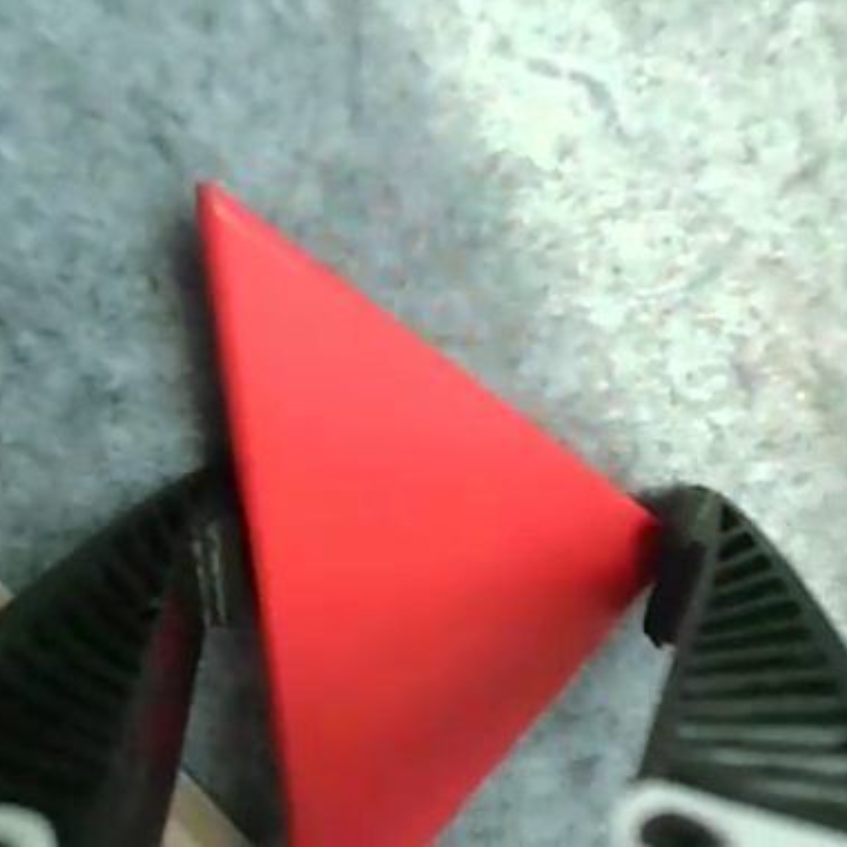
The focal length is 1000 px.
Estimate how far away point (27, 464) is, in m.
0.116
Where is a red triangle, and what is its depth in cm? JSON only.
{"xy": [449, 562], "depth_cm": 11.2}
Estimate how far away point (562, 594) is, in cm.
11.5
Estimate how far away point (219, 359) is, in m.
0.113
